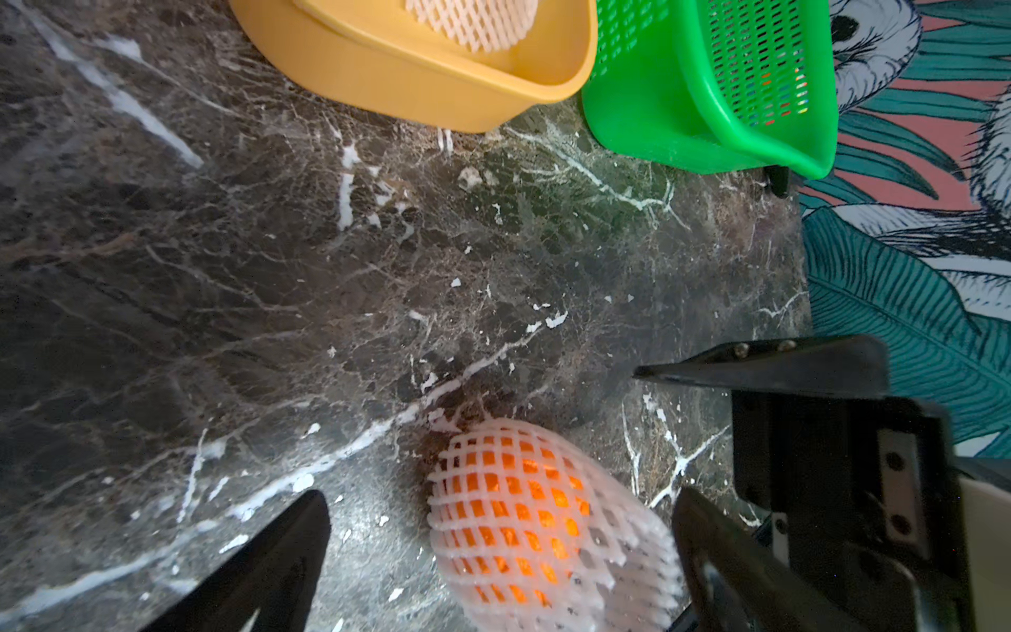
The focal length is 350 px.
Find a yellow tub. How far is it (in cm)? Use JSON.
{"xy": [353, 49], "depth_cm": 12.1}
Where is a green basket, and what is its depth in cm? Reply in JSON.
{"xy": [711, 88], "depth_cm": 17.6}
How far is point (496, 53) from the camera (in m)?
0.205
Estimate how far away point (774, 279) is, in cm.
47.4
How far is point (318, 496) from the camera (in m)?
0.093
